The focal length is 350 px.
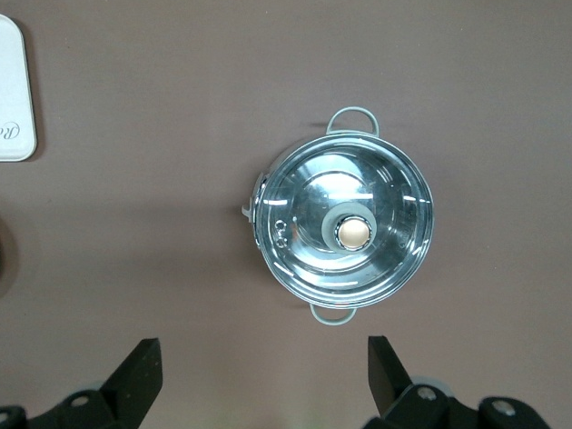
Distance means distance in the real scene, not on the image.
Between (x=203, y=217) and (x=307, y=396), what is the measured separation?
1.250ft

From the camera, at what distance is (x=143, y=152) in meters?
0.574

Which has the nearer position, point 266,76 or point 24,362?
point 266,76

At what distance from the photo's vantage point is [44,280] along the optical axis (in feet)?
1.984

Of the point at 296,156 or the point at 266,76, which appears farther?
the point at 266,76

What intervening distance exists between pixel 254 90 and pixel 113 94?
0.738 ft

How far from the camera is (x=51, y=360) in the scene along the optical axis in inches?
24.68

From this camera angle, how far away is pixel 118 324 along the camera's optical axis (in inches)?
24.37

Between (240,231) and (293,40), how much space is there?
1.045 feet

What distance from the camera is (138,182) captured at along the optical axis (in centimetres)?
58.1

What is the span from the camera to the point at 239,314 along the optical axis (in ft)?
2.034

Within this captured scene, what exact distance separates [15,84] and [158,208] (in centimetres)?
29.0

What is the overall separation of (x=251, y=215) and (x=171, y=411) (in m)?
0.423

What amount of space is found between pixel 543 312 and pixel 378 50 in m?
0.549

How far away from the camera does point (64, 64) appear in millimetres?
550

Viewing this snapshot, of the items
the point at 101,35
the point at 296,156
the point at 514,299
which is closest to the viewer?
the point at 296,156

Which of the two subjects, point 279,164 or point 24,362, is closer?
point 279,164

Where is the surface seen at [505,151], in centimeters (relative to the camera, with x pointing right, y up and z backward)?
(36.8, 10.6, -58.2)

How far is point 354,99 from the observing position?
1.857 feet

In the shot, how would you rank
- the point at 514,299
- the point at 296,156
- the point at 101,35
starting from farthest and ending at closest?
the point at 514,299 > the point at 101,35 > the point at 296,156

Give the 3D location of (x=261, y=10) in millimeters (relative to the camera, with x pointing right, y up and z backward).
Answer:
(-39, 317, -542)

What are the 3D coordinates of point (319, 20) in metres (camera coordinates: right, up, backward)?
(0.052, 0.303, -0.546)

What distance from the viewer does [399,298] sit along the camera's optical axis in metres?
0.621
